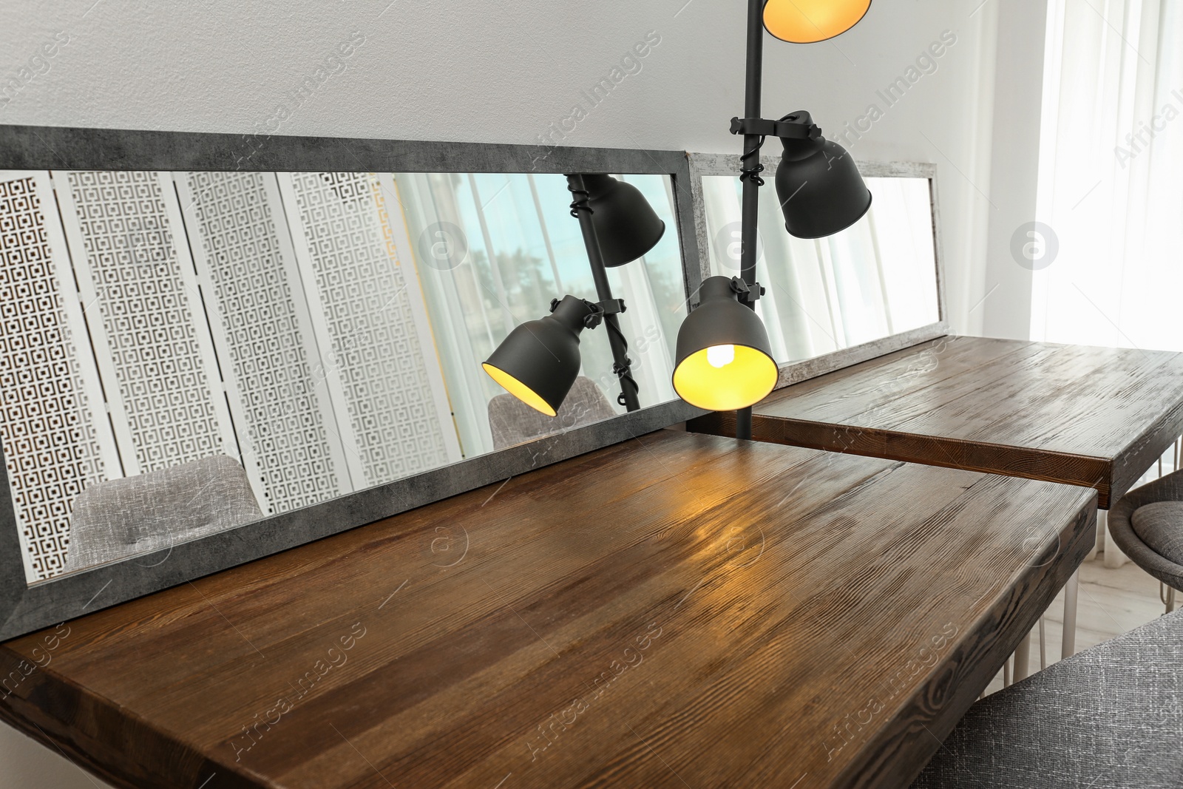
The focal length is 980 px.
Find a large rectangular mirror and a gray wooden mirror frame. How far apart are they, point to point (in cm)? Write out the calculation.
Large rectangular mirror: pixel (833, 270), depth: about 241.7 cm
Gray wooden mirror frame: pixel (855, 350), depth: about 246.6 cm
Offset in the image plane: about 20.8 cm
Depth offset = 246.6 - 241.7 = 4.9 cm
Total distance = sqrt(offset in the image plane^2 + depth offset^2) = sqrt(20.8^2 + 4.9^2) = 21.4 cm
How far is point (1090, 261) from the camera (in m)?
3.244
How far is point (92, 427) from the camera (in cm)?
119.7
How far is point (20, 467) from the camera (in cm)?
114.9
